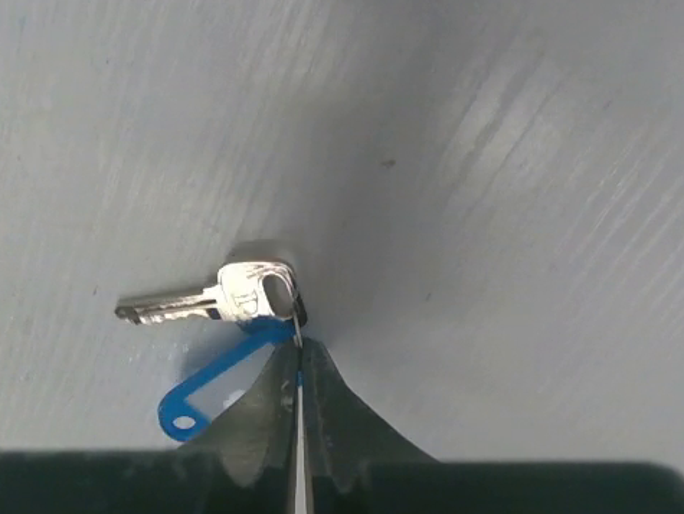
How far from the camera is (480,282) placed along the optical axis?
5.62 inches

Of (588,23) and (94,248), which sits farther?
(94,248)

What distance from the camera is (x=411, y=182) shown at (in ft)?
0.438

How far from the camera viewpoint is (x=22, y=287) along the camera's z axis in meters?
0.149

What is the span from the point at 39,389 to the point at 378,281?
10.9cm

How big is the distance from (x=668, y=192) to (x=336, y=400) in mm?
91

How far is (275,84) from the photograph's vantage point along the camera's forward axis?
12.6 cm

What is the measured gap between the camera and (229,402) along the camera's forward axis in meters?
0.159

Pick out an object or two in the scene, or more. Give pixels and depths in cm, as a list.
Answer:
- blue-tagged key (205, 303): 14.8 cm

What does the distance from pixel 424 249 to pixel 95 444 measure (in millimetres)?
120

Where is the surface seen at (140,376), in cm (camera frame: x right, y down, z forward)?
(-5.9, 3.5, 15.9)

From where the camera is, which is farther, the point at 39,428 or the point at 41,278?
the point at 39,428

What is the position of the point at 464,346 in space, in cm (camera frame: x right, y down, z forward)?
(3.2, 2.4, 15.0)

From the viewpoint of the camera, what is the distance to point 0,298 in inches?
5.96

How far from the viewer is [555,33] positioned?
120mm

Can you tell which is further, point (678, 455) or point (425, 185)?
point (678, 455)

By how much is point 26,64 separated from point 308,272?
0.269ft

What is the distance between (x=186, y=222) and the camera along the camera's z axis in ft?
0.459
